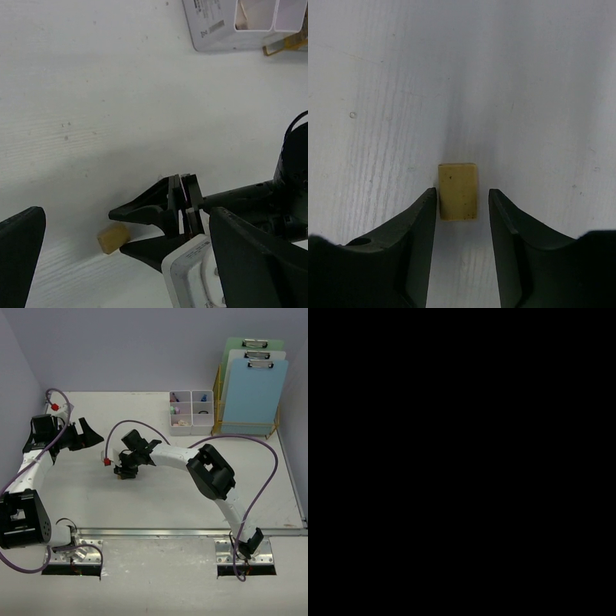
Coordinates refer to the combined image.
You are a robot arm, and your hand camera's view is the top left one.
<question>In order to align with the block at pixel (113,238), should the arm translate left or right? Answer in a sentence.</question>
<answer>To grasp the block at pixel (113,238), the jaws have to slide left.</answer>
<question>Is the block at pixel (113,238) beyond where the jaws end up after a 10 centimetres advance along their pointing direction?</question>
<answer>no</answer>
